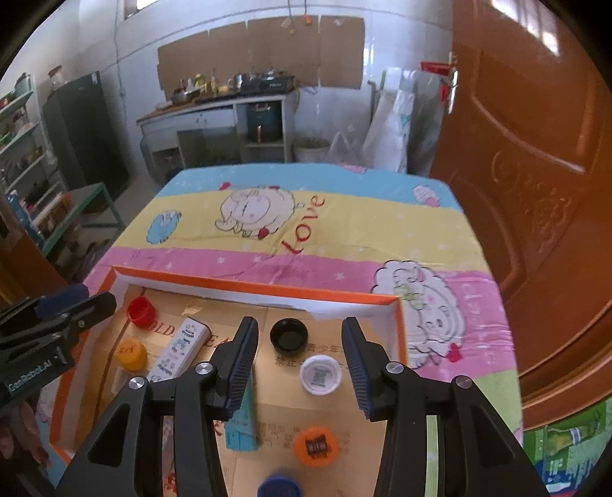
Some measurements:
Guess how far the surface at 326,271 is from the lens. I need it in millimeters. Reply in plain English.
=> Relative to the camera, the surface at 326,271 sits at a depth of 239 mm.
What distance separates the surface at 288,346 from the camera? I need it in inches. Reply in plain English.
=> The distance from the camera to the surface at 288,346 is 7.0 in.
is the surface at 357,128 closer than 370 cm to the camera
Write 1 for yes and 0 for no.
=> 1
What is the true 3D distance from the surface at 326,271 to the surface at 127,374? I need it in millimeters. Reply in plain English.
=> The Euclidean distance from the surface at 326,271 to the surface at 127,374 measures 223 mm.
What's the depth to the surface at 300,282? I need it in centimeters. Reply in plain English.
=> From where the picture was taken, the surface at 300,282 is about 22.9 cm away.
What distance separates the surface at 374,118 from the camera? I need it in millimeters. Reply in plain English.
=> The surface at 374,118 sits 1233 mm from the camera.
